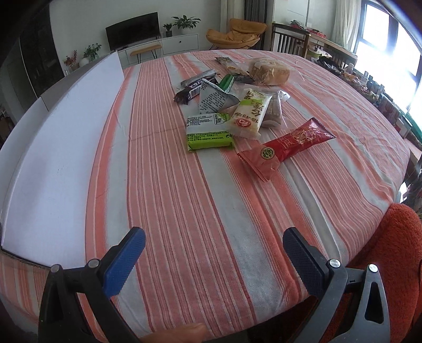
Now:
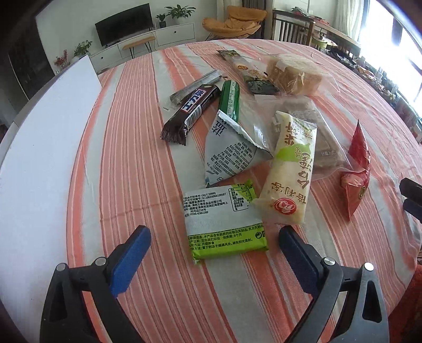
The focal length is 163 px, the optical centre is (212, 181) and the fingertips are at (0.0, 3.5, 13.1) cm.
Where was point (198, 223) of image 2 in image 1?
[193, 129]
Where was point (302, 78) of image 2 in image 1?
[272, 72]
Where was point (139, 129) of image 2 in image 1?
[159, 98]
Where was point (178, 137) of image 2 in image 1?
[184, 100]
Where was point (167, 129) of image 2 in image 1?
[178, 96]
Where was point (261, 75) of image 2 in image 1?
[244, 73]
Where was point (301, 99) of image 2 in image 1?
[273, 87]
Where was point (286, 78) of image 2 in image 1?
[261, 73]
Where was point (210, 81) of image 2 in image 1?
[208, 75]
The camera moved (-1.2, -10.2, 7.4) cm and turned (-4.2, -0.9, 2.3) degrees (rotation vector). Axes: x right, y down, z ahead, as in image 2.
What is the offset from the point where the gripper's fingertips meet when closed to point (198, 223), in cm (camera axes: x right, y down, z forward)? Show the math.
Match in image 1: (193, 129)
Lens distortion: small
With the camera's turn undone = (193, 129) rotated by (4.2, 0.9, -2.3) degrees = (193, 116)
Parallax in y = 116 - 223 = -107 px
Pixels from centre = 116 - 181 = -65 px
Depth = (focal length · move down - pixels from centre · move ahead) / parallax = (163 · (-10.2) - (-65) · 7.4) / (-107) = (-1662.6 - (-481)) / (-107) = -1181.6 / (-107) = 11.0 cm
Right of the camera = (x - centre x) · depth / focal length = (198 - 212) · 11.0 / 163 = -0.9 cm
Down from the camera = (y - centre y) · depth / focal length = (223 - 181) · 11.0 / 163 = 2.8 cm
From the fingertips = (right, down, depth) - fingertips = (-0.9, 2.8, 11.0) - (0.0, 3.5, 13.1) = (-0.9, -0.7, -2.1) cm
Between the fingers? maybe
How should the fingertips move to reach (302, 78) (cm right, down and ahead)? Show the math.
Match in image 1: (272, 72)
Lens distortion: too large to triangulate
Depth by eye ≈ 16.6 cm
Right of the camera ≈ 12.4 cm
Down from the camera ≈ -14.2 cm
From the fingertips = (right, down, depth) - fingertips = (12.4, -14.2, 16.6) - (0.0, 3.5, 13.1) = (12.4, -17.7, 3.5) cm
Between the fingers? no
